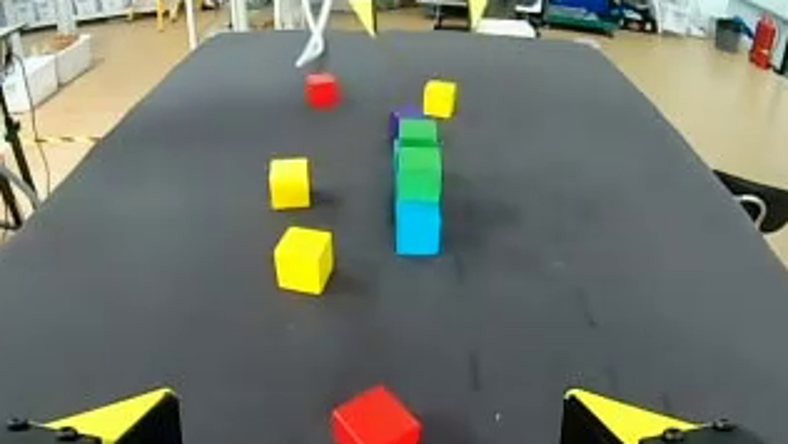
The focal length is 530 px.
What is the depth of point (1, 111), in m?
1.275
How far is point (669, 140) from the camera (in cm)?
55.4
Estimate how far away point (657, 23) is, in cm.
405.2
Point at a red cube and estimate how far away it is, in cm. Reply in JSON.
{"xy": [377, 430], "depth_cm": 22.7}
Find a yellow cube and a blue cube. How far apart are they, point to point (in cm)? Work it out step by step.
Yellow cube: at (305, 255), depth ≈ 33.2 cm
Blue cube: at (415, 218), depth ≈ 37.1 cm
Difference in the image plane ≈ 7.5 cm
Depth difference = 37.1 - 33.2 = 3.9 cm
Straight-line distance = √(difference in the image plane² + depth difference²) = √(7.5² + 3.9²) = 8.5 cm
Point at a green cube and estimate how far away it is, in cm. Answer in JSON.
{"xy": [415, 158], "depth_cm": 37.9}
